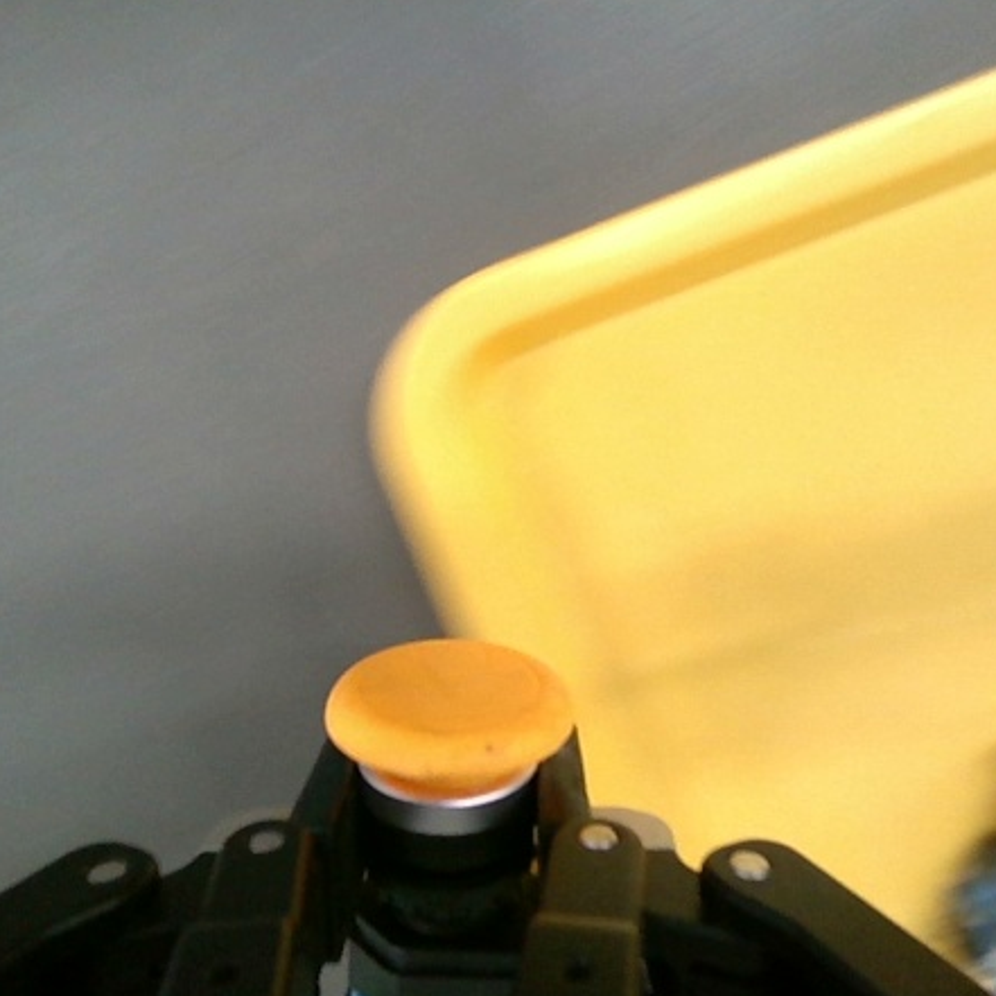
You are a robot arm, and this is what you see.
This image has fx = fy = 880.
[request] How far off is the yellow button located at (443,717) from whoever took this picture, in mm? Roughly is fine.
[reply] 132
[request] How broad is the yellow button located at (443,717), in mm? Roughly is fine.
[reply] 38
